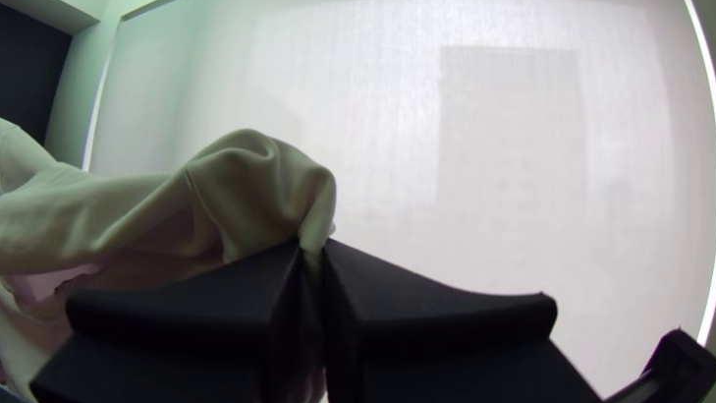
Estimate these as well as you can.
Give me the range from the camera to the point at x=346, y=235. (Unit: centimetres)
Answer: 65.6 centimetres.
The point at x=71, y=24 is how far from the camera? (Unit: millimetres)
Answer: 1033 millimetres.
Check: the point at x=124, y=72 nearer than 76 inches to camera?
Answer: Yes.
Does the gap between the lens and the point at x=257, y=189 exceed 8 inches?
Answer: No.
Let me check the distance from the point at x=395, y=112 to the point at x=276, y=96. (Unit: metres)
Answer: 0.276 metres.
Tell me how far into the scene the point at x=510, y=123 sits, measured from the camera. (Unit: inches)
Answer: 22.5 inches.
